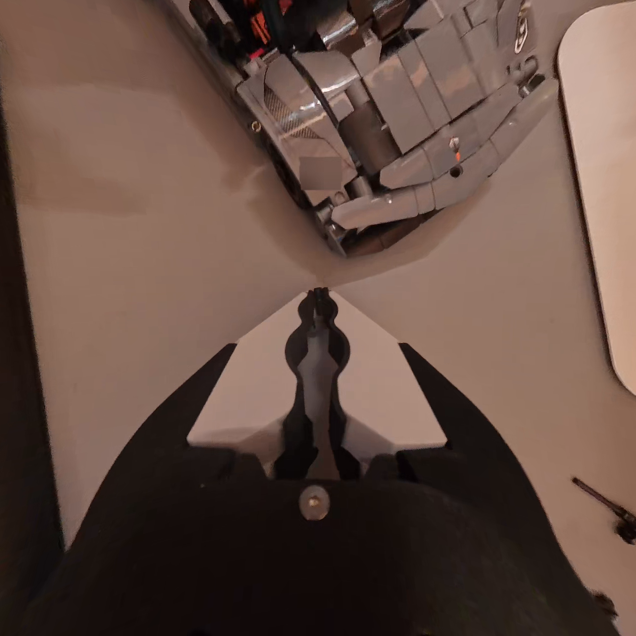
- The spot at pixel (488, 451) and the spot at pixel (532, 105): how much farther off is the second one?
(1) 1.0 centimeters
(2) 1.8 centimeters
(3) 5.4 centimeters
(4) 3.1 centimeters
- (3)
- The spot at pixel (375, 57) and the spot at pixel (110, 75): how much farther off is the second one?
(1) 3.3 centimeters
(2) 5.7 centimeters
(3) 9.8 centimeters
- (2)
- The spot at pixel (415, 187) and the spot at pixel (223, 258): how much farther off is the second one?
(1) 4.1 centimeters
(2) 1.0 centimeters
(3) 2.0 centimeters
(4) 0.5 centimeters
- (1)
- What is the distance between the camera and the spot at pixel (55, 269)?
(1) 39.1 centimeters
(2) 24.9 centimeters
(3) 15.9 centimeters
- (3)
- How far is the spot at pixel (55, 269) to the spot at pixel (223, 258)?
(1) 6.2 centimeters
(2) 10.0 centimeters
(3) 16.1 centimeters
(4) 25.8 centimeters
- (2)
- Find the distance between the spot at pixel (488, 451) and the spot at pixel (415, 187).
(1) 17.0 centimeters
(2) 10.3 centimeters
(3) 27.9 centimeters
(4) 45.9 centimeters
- (2)
